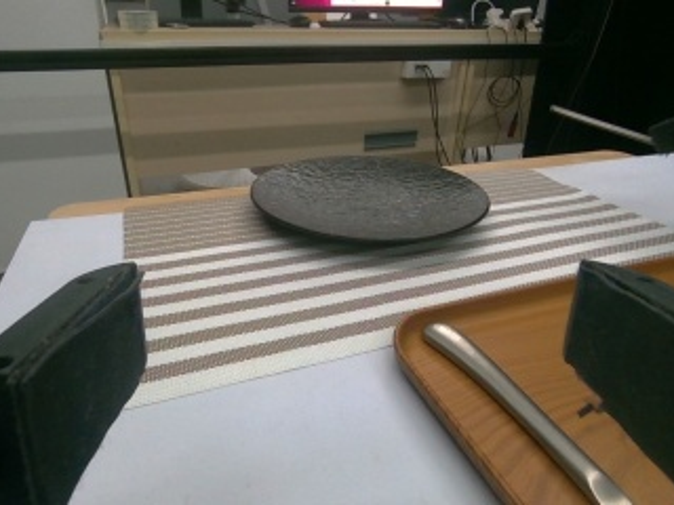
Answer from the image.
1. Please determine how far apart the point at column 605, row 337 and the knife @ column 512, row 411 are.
136 millimetres.
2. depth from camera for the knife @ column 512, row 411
206 millimetres.
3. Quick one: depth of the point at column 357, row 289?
302 millimetres.
